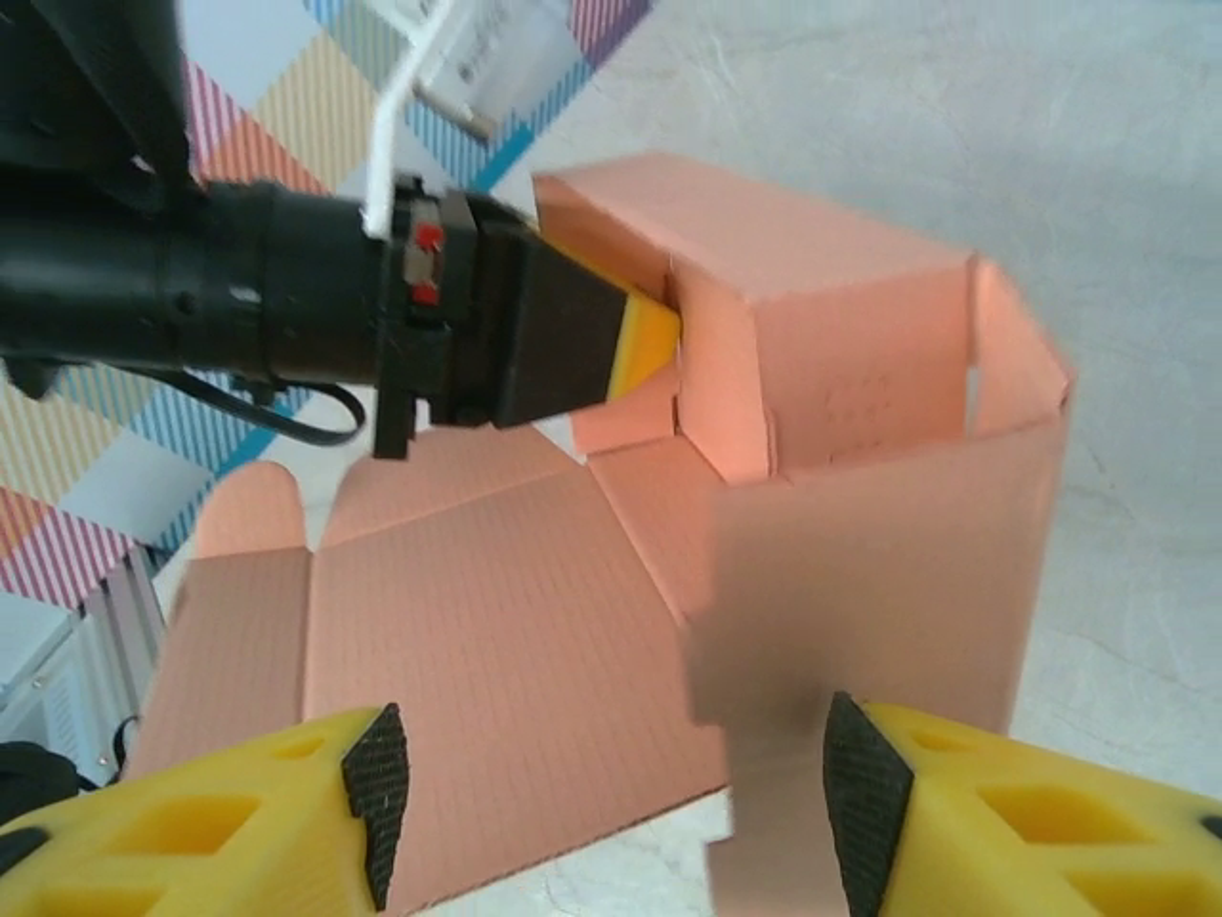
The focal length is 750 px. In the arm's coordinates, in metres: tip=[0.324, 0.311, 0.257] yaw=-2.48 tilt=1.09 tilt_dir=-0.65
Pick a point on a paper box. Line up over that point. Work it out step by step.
Paper box: pixel (808, 514)
Going straight down, the gripper lands at: (700, 781)
Offset right in the image: about 0.028 m
Offset up in the image: about 0.023 m
Image right, in the arm's axes = (cos(yaw), sin(yaw)) = (cos(-2.48), sin(-2.48)) = (-0.789, -0.614)
Image up, in the arm's axes = (-sin(yaw), cos(yaw)) = (0.614, -0.789)
Move = offset right * image right + offset up * image up = 0.028 * (-0.789, -0.614) + 0.023 * (0.614, -0.789) = (-0.008, -0.035) m
New position = tip + move = (0.324, 0.311) + (-0.008, -0.035) = (0.316, 0.276) m
Length of the move = sqrt((-0.008)^2 + (-0.035)^2) = 0.036 m
Lined up before moving (within 0.02 m)? 0.036 >= 0.02, so no
